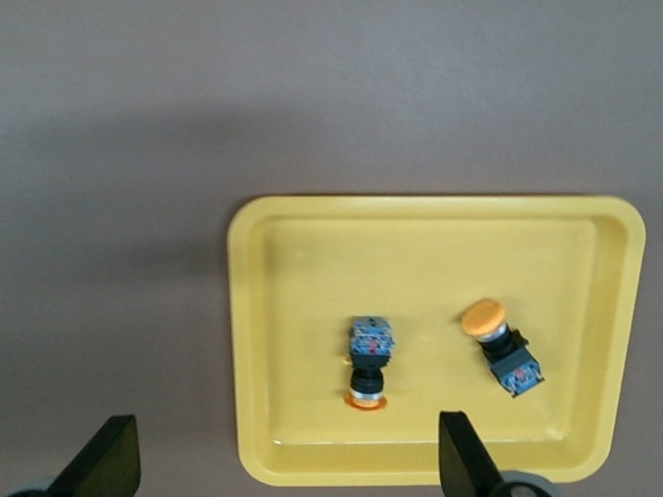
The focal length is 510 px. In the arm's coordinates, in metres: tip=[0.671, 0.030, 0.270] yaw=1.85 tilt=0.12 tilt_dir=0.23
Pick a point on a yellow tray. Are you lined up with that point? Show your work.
Yellow tray: at (317, 263)
Spot straight below the gripper: (308, 231)
Error right in the image ≈ 0.008 m
Error up in the image ≈ -0.028 m
Image right, in the arm's axes = (cos(yaw), sin(yaw)) = (cos(1.85), sin(1.85)) = (-0.276, 0.961)
Image up, in the arm's axes = (-sin(yaw), cos(yaw)) = (-0.961, -0.276)
Move = error right · image right + error up · image up = 0.008 · (-0.276, 0.961) + (-0.028) · (-0.961, -0.276) = (0.025, 0.015) m
Goal = tip + move = (0.671, 0.030) + (0.025, 0.015) = (0.696, 0.045) m
Distance to move = √(0.025² + 0.015²) = 0.029 m
Lined up (within 0.02 m)? 0.029 ≥ 0.02, so no
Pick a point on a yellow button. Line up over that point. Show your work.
Yellow button: at (482, 319)
Spot straight below the gripper: (308, 231)
Error right in the image ≈ 0.143 m
Error up in the image ≈ -0.071 m
Image right, in the arm's axes = (cos(yaw), sin(yaw)) = (cos(1.85), sin(1.85)) = (-0.276, 0.961)
Image up, in the arm's axes = (-sin(yaw), cos(yaw)) = (-0.961, -0.276)
Move = error right · image right + error up · image up = 0.143 · (-0.276, 0.961) + (-0.071) · (-0.961, -0.276) = (0.029, 0.157) m
Goal = tip + move = (0.671, 0.030) + (0.029, 0.157) = (0.700, 0.187) m
Distance to move = √(0.029² + 0.157²) = 0.160 m
Lined up before the move (within 0.02 m)? 0.160 ≥ 0.02, so no
